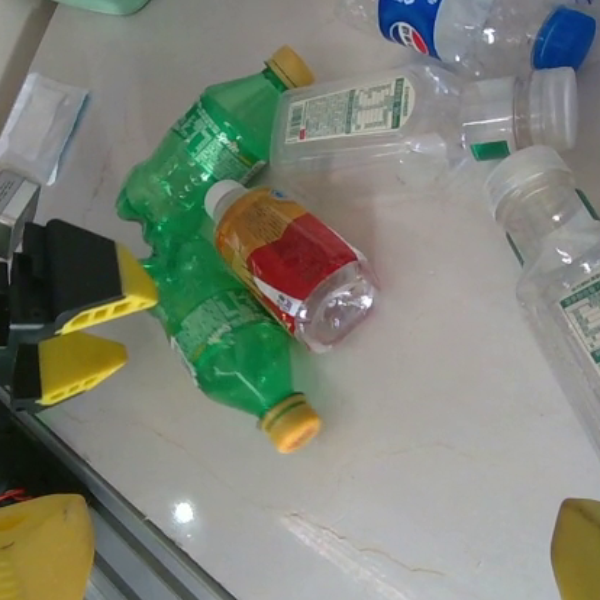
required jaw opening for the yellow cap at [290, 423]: 0.028 meters
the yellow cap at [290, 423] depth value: 0.317 meters
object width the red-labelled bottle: 0.053 meters
